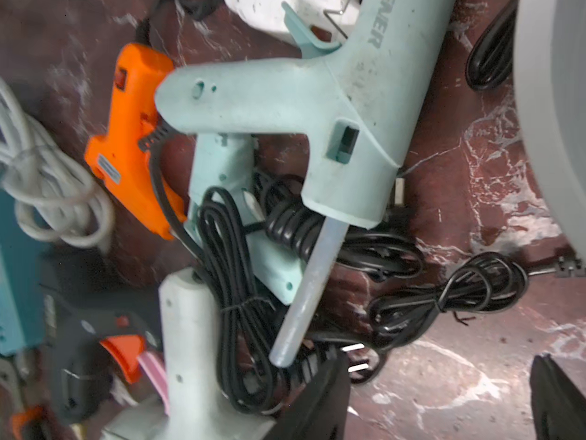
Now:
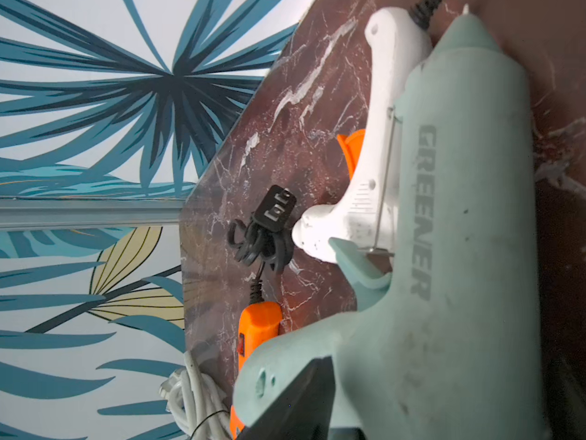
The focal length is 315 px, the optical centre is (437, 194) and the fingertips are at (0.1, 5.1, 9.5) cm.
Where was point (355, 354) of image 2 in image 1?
[309, 76]
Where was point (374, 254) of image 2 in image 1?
[319, 29]
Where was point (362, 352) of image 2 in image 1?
[315, 75]
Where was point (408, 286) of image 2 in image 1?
[366, 38]
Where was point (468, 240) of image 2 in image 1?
[409, 27]
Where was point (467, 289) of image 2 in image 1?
[401, 51]
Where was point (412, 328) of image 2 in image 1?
[364, 60]
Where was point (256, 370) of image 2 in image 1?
[191, 79]
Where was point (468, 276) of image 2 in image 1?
[403, 45]
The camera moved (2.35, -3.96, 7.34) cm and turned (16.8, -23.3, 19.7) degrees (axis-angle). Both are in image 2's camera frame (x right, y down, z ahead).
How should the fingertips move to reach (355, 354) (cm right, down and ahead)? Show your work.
Same point in image 1: (309, 76)
Lens distortion: small, but non-square pixels can throw off triangulation
Depth by eye ≈ 9.4 cm
Right of the camera ≈ -2.4 cm
Down from the camera ≈ 4.4 cm
Offset = (right, down, depth) − fingertips = (-2.4, 4.4, 9.4) − (0.1, 5.1, 9.5) = (-2.5, -0.7, -0.1) cm
Between the fingers? maybe
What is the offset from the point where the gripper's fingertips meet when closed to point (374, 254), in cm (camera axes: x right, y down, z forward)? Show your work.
Same point in image 1: (319, 29)
Lens distortion: small, but non-square pixels can throw off triangulation
Depth by eye ≈ 13.4 cm
Right of the camera ≈ -2.7 cm
Down from the camera ≈ 2.4 cm
Offset = (right, down, depth) − fingertips = (-2.7, 2.4, 13.4) − (0.1, 5.1, 9.5) = (-2.8, -2.7, 3.9) cm
Between the fingers? no
